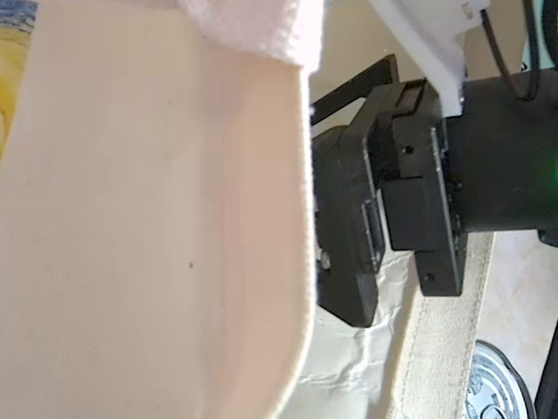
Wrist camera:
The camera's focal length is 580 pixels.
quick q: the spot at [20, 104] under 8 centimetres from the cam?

No

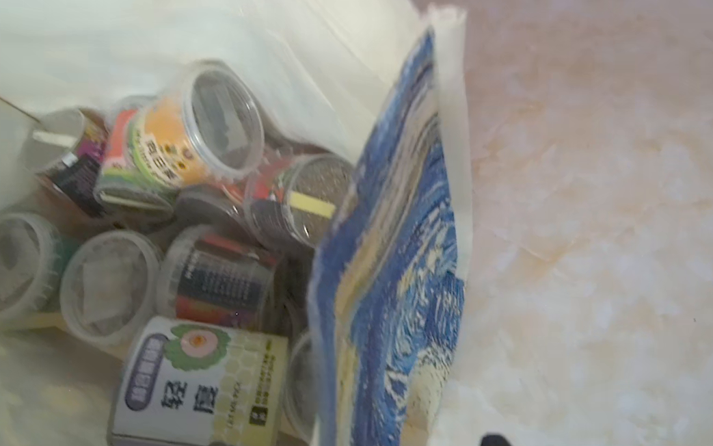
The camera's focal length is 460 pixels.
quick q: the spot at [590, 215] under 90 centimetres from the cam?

Yes

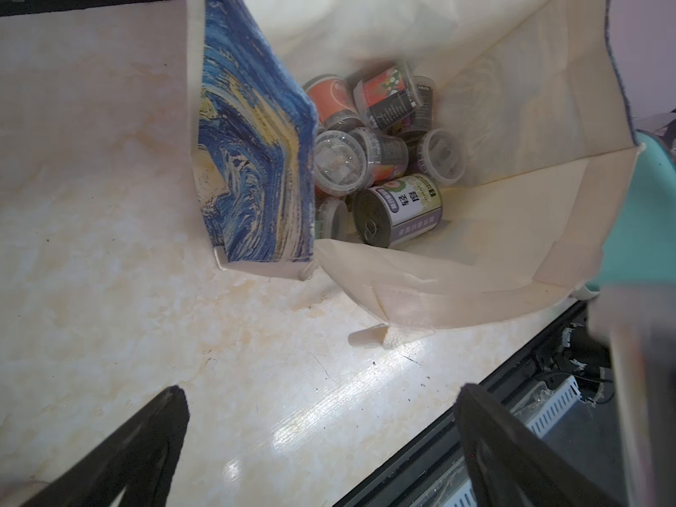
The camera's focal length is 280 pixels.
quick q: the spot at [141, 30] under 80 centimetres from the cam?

Yes

